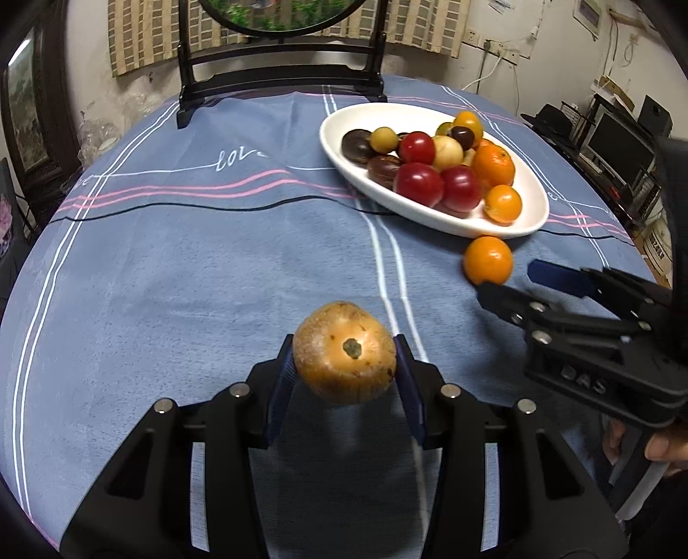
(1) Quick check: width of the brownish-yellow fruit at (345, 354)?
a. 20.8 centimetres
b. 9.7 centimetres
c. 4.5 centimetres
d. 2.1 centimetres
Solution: c
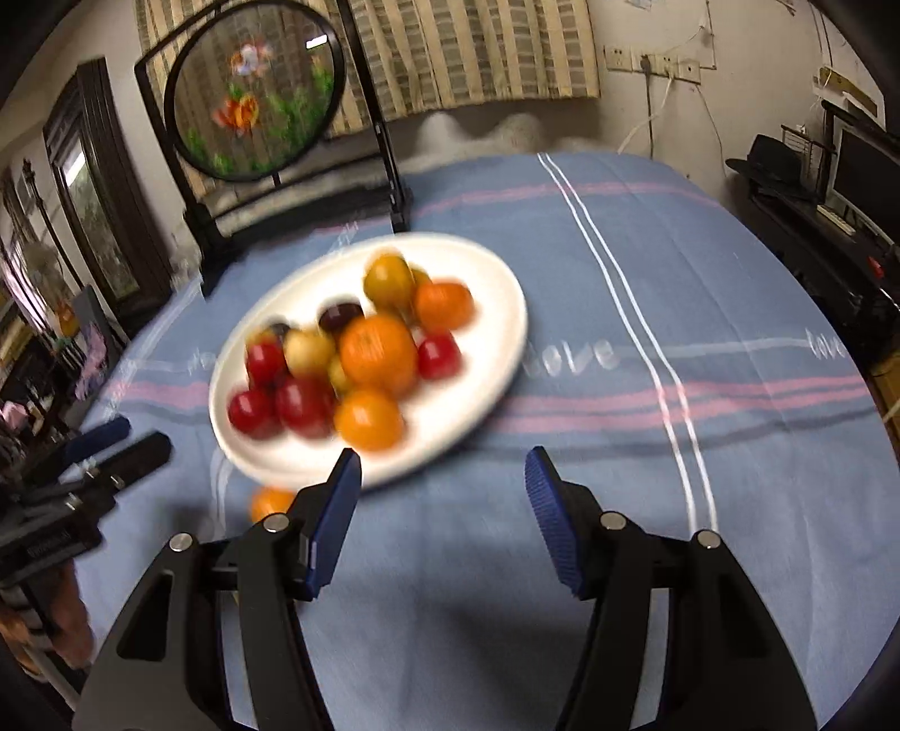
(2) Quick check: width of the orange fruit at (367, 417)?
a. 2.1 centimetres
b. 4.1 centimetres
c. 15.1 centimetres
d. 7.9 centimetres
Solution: b
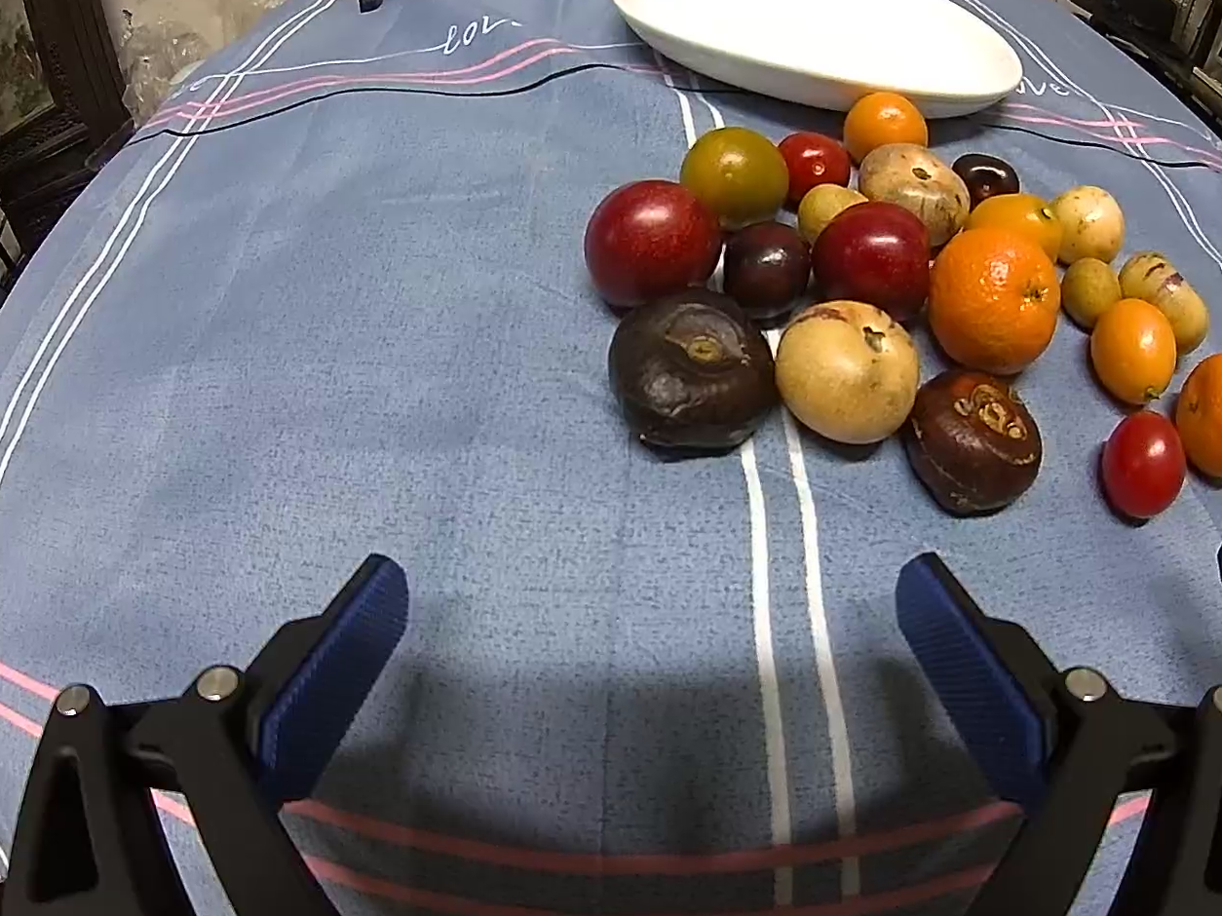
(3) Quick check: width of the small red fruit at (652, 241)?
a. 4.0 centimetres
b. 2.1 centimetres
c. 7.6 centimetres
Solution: a
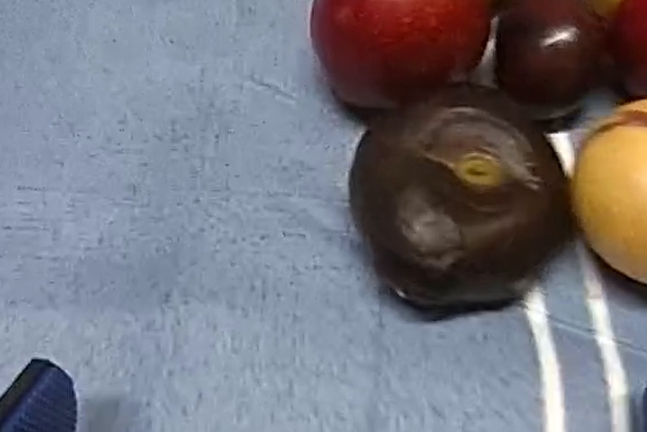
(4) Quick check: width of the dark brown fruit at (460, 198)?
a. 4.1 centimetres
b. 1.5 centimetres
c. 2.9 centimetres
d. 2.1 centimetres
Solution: a
